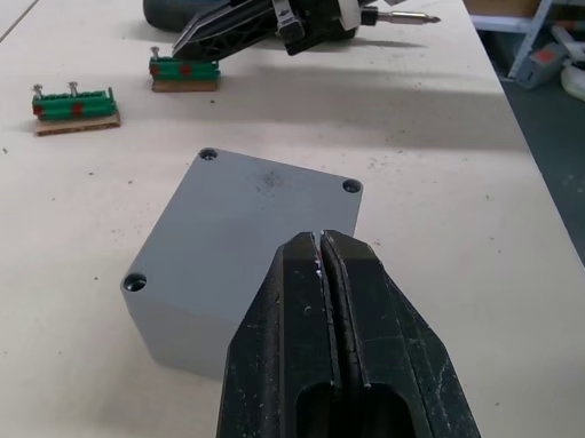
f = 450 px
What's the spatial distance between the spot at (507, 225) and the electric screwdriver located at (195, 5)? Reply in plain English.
Straight-line distance, the spot at (507, 225) to the electric screwdriver located at (195, 5): 260 mm.
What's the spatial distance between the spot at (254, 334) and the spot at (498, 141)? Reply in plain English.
Straight-line distance, the spot at (254, 334) to the spot at (498, 141): 277 mm.
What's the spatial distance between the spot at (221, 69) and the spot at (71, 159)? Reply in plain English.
Straight-line distance, the spot at (221, 69) to the spot at (71, 159): 128 mm.
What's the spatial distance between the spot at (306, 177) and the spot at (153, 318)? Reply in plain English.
Straight-line distance, the spot at (306, 177) to the spot at (153, 318): 79 mm.
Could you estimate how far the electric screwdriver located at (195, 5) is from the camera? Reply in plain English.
The camera depth at the electric screwdriver located at (195, 5) is 325 mm.
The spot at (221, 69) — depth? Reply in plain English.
The distance between the lens and the spot at (221, 69) is 327 mm.
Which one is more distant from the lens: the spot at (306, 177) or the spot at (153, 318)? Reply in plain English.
Comparing the spot at (306, 177) with the spot at (153, 318), the object at greater depth is the spot at (306, 177).
